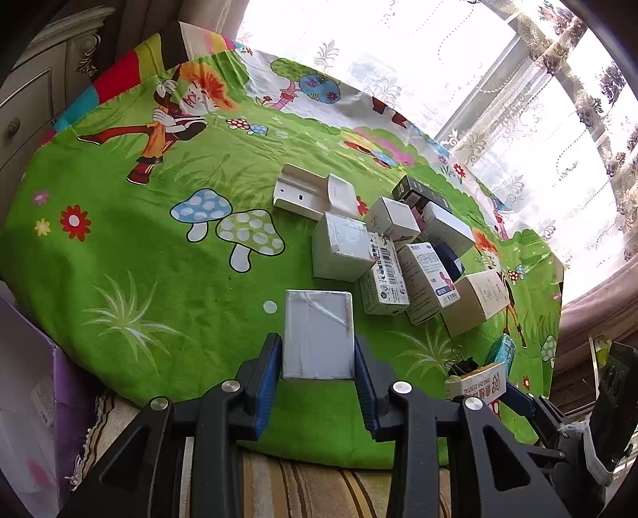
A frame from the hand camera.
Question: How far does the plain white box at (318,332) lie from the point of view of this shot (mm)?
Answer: 109 mm.

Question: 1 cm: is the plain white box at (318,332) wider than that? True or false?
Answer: True.

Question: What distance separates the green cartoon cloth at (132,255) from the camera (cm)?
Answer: 14.2 cm.

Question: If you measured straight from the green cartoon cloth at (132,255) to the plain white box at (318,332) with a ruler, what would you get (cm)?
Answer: 14.4 cm.

